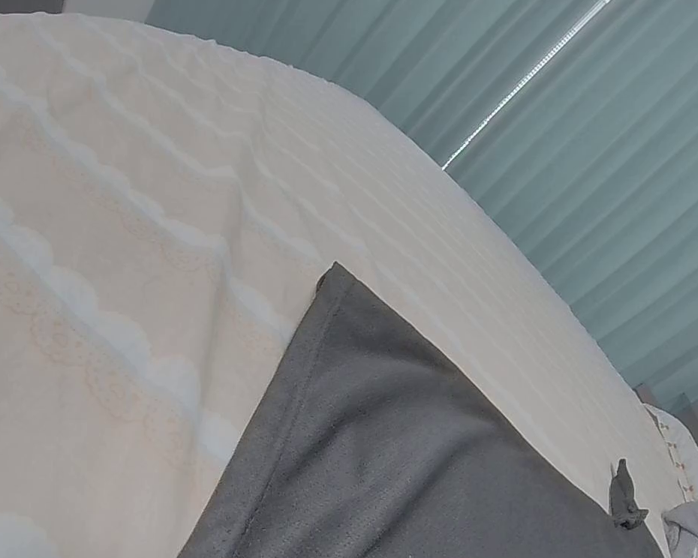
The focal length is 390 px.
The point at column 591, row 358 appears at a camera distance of 92.4 centimeters.
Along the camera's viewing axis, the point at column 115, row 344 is 13.0 centimeters out.
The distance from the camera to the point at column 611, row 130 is 134.6 centimeters.
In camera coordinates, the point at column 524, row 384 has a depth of 39.0 centimeters.
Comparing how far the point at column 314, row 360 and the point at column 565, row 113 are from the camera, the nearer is the point at column 314, row 360.
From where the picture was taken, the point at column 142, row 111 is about 28.2 centimeters away.
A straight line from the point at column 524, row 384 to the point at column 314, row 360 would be 29.4 centimeters long.
